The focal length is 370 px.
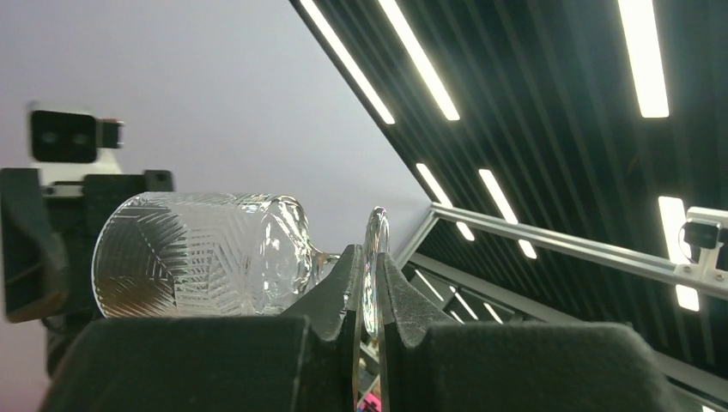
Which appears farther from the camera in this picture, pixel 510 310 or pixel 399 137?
pixel 510 310

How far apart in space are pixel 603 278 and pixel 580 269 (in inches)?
7.64

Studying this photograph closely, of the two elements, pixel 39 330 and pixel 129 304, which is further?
pixel 39 330

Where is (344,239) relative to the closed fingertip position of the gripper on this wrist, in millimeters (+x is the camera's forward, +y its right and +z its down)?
(789, -65, 55)

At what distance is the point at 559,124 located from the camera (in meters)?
2.369

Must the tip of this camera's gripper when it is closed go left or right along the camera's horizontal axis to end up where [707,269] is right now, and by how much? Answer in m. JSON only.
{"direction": "right", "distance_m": 0.551}

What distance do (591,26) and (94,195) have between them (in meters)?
2.222

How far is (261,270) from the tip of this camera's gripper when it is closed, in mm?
45

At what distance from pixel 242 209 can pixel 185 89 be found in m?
0.628

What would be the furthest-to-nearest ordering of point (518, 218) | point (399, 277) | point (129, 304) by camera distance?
point (518, 218), point (129, 304), point (399, 277)

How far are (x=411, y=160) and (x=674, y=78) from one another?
2.382 metres

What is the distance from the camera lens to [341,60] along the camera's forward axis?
335.9 centimetres

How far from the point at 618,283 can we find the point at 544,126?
174.6 centimetres

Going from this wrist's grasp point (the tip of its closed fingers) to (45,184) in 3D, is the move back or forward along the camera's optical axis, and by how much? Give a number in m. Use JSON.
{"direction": "forward", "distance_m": 0.127}

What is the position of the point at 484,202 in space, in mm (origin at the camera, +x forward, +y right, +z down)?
(3553, 1092, -74)

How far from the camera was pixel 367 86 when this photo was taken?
3.457 metres

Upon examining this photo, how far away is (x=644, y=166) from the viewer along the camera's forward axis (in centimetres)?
215.4

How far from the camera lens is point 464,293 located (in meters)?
5.023

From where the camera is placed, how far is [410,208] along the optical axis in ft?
3.437

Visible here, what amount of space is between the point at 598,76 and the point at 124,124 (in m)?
2.215

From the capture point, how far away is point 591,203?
8.780 ft

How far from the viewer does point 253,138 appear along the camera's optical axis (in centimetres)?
75.9

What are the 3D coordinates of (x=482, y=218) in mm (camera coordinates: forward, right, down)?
(961, 291, 22)

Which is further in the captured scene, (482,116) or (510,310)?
(510,310)

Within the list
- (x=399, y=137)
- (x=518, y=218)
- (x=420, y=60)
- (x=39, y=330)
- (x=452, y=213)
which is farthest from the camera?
(x=399, y=137)

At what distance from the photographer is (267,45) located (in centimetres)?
74.2

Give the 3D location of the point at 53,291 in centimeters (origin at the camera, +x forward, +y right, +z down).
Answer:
(19.9, -17.2, 4.4)
